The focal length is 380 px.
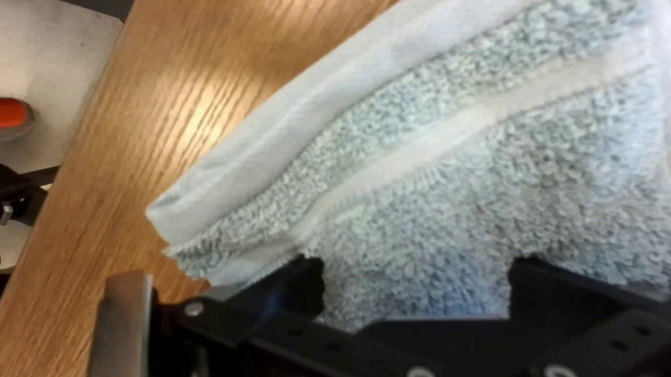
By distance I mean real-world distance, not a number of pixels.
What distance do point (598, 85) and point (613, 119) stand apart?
0.033 ft

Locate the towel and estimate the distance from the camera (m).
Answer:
(446, 209), 0.118 m

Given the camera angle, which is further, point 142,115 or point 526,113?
point 142,115

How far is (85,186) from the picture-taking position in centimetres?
14.1

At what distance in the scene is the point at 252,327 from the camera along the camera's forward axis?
8.4 centimetres

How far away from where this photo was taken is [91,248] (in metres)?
0.15

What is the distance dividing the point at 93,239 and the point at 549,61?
0.545 feet

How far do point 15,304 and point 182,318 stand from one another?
4.57 inches

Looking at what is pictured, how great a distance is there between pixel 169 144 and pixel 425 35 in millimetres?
92

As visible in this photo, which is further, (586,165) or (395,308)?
(395,308)

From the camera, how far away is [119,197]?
0.14 meters

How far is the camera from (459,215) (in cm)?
12.0

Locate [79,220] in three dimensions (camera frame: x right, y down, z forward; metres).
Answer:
(-0.097, 0.011, 0.145)

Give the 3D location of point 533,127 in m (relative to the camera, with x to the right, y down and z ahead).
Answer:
(0.056, -0.018, 0.109)

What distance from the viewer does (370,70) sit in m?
0.11

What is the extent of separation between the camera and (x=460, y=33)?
0.11 meters

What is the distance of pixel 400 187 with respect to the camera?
116 millimetres
